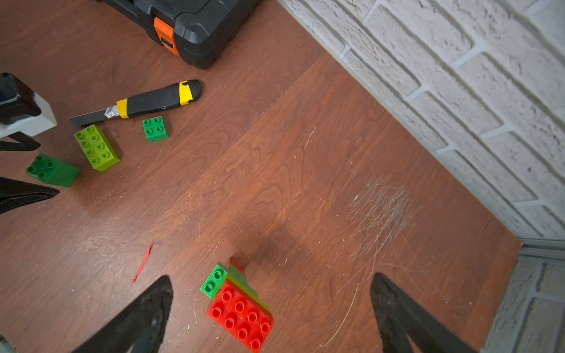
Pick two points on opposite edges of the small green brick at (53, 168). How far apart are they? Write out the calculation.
Physical size ~ 3.3 cm
Endpoints: (47, 183), (57, 160)
Size in pixels = sqrt((57 - 47)**2 + (183 - 160)**2) = 25 px
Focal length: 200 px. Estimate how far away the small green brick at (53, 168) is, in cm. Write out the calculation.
Depth = focal length * physical size / size in pixels = 200 * 3.3 / 25 = 26.4 cm
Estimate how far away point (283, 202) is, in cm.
36.6
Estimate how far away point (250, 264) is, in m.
0.335
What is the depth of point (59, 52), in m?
0.340
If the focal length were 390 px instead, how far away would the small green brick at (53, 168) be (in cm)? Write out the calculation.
Depth = focal length * physical size / size in pixels = 390 * 3.3 / 25 = 51.5 cm
